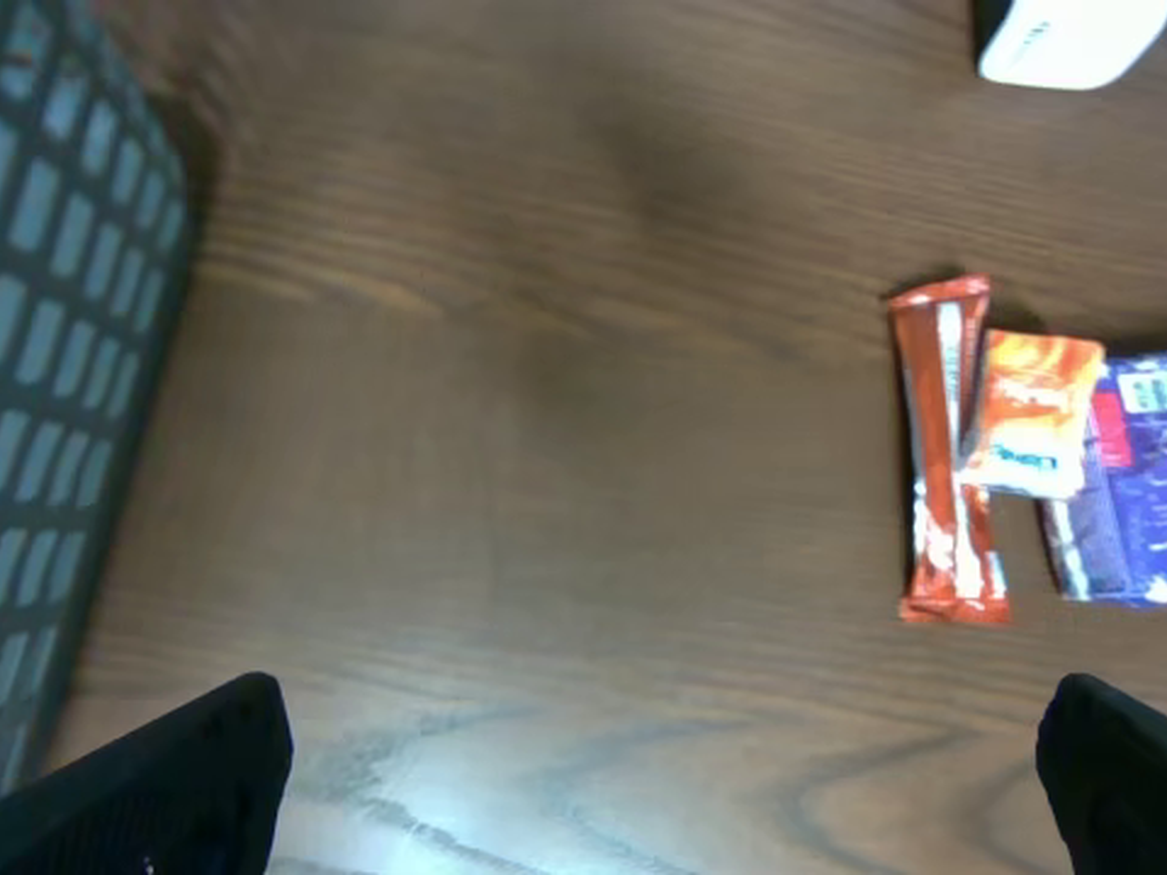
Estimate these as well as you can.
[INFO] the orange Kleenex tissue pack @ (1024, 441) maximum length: 75 mm
